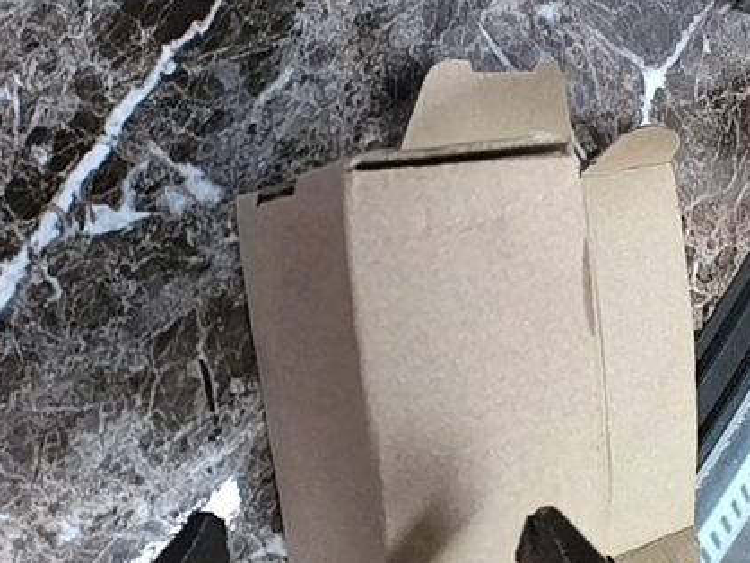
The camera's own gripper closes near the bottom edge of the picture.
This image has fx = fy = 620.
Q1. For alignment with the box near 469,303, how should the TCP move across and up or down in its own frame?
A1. 1.5 cm to the right, 2.9 cm up.

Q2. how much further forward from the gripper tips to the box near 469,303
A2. About 2.9 cm.

